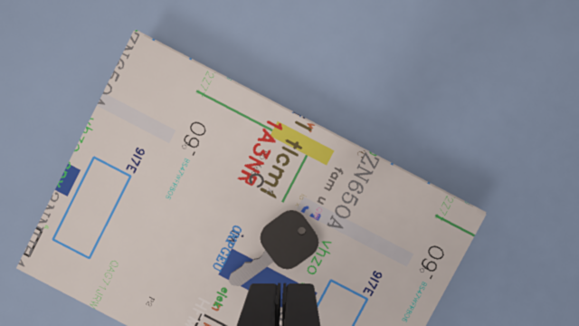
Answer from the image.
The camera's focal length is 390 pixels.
Along the viewing direction, how far away is the book seen at (211,196)? [centimeters] Roughly is fine. Use a full sentence. From the lens, the book seen at (211,196) is about 19 centimeters away.
Give me the depth of the key seen at (280,246). [centimeters] Roughly is fine. Use a full sentence. The distance from the camera to the key seen at (280,246) comes out to 19 centimeters.
Estimate how far from the lens point (65,57) is. [centimeters] Roughly is fine. Tell me briefly. Point (65,57) sits 21 centimeters from the camera.
